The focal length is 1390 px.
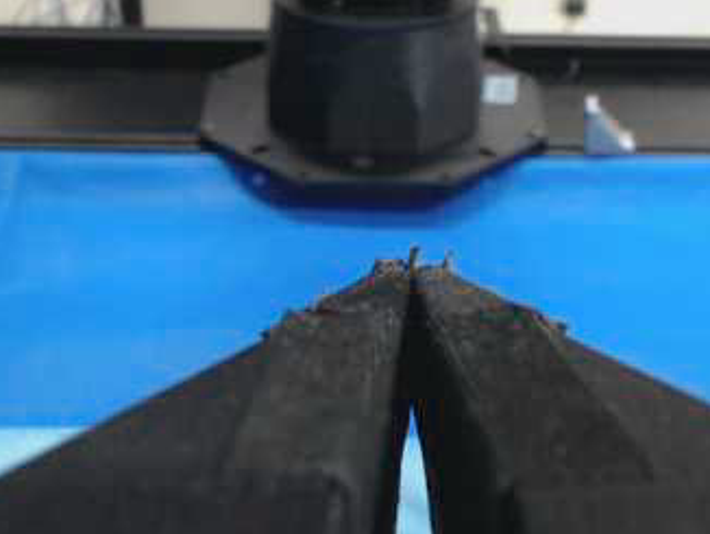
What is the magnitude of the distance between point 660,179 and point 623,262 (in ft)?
0.32

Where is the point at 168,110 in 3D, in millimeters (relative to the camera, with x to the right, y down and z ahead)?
(-118, -100, 880)

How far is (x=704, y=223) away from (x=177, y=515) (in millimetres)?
718

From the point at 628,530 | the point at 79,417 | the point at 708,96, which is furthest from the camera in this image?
the point at 708,96

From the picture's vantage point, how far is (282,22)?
2.502ft

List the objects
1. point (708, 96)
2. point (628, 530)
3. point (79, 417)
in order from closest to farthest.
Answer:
1. point (628, 530)
2. point (79, 417)
3. point (708, 96)

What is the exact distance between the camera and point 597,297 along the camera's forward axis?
0.70m

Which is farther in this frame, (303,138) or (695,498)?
(303,138)

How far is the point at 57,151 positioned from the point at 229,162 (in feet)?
0.35

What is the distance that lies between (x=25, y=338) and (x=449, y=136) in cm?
26.2

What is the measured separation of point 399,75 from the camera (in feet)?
2.44

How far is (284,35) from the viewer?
76.4 centimetres

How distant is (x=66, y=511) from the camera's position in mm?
80

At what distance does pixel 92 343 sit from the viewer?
66.2 cm

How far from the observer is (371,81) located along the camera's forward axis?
29.35 inches

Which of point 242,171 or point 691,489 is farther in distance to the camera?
point 242,171

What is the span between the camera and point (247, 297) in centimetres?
69.6

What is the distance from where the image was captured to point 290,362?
110mm

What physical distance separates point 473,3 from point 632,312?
0.19 metres

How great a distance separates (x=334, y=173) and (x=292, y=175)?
23mm

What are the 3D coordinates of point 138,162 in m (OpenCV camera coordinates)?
(-0.127, -0.061, 0.812)

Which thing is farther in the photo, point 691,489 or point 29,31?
point 29,31

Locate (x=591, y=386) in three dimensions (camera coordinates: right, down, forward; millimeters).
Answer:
(17, 9, 102)
